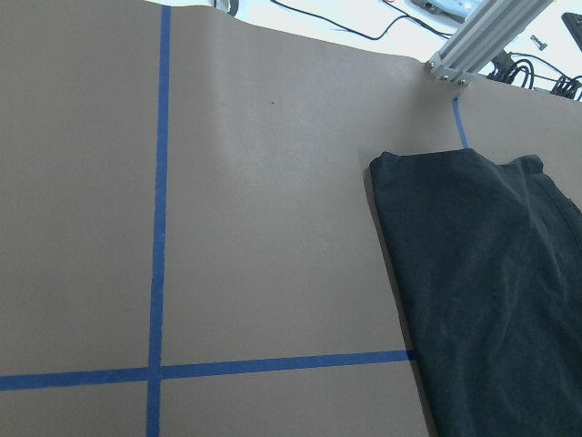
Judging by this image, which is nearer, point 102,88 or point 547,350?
point 102,88

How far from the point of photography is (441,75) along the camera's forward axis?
1.974 feet

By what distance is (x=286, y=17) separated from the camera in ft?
2.34

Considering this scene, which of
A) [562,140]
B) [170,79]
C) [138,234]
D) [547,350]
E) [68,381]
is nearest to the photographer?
[68,381]

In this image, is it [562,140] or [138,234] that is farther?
[562,140]

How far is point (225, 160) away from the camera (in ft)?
1.41

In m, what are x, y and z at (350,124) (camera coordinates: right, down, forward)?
(0.072, -0.118, 0.516)

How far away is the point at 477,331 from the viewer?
1.478 ft

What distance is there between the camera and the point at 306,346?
1.259ft

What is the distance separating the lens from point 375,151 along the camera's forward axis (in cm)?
51.4

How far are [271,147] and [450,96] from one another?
0.31m

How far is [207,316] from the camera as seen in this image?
0.36m

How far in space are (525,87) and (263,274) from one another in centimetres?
57.3

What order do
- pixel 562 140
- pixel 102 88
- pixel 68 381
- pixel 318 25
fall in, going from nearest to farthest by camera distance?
1. pixel 68 381
2. pixel 102 88
3. pixel 562 140
4. pixel 318 25

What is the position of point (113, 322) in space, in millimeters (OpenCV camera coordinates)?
(-141, 81, 335)

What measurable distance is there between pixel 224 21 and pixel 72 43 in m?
0.17

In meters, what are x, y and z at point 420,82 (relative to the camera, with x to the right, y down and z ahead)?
(0.182, -0.195, 0.596)

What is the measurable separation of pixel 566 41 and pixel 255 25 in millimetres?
918

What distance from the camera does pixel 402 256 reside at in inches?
18.01

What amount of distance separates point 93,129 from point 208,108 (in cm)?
11.7

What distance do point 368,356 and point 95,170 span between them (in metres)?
0.30

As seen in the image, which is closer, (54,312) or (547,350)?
(54,312)

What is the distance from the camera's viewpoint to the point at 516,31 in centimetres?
53.4
